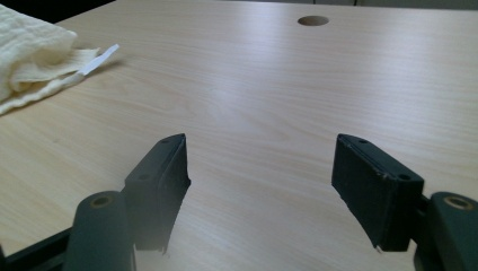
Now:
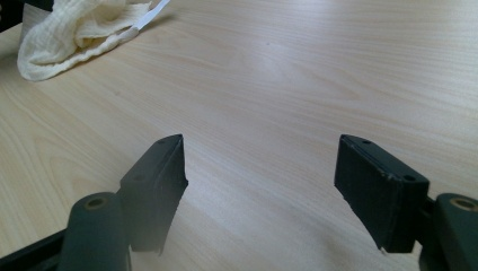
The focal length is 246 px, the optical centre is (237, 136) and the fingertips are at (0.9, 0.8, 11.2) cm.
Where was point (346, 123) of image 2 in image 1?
[277, 162]
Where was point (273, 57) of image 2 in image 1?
[215, 102]
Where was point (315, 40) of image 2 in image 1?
[252, 86]
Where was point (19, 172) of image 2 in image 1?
out of view
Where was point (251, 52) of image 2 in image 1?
[195, 98]
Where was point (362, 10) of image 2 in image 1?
[292, 61]
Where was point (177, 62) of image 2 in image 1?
[123, 107]
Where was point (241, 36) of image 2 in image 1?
[187, 83]
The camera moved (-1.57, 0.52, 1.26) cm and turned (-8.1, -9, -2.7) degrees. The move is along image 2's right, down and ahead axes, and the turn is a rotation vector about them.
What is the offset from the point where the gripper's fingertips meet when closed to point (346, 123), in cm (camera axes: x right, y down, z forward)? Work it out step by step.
Same point in image 1: (277, 162)
Lens distortion: small
Without the rotation = (277, 162) rotated by (8.1, 9, 2.7) degrees = (317, 130)
Parallax in x = 317 - 346 = -29 px
Pixels from centre = 317 - 237 = 80 px
Depth = (focal length * move right - pixels from centre * move ahead) / parallax = (246 * (-1.57) - 80 * 1.26) / (-29) = (-386.22 - 100.8) / (-29) = -487.02 / (-29) = 16.8 cm
Right of the camera = (x - centre x) * depth / focal length = (346 - 237) * 16.8 / 246 = 7.4 cm
Down from the camera = (y - centre y) * depth / focal length = (123 - 136) * 16.8 / 246 = -0.9 cm
Offset = (right, down, depth) - fingertips = (7.4, -0.9, 16.8) - (0.9, 0.8, 11.2) = (6.5, -1.7, 5.6) cm
Between the fingers? no
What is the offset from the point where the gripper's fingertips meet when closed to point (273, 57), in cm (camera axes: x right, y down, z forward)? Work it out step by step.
Same point in image 1: (215, 102)
Lens distortion: small
Without the rotation = (215, 102) rotated by (8.1, 9, 2.7) degrees = (256, 65)
Parallax in x = 256 - 273 = -17 px
Pixels from centre = 256 - 237 = 19 px
Depth = (focal length * move right - pixels from centre * move ahead) / parallax = (246 * (-1.57) - 19 * 1.26) / (-17) = (-386.22 - 23.94) / (-17) = -410.16 / (-17) = 24.1 cm
Right of the camera = (x - centre x) * depth / focal length = (273 - 237) * 24.1 / 246 = 3.5 cm
Down from the camera = (y - centre y) * depth / focal length = (57 - 136) * 24.1 / 246 = -7.7 cm
Offset = (right, down, depth) - fingertips = (3.5, -7.7, 24.1) - (0.9, 0.8, 11.2) = (2.6, -8.5, 12.9) cm
Between the fingers? no
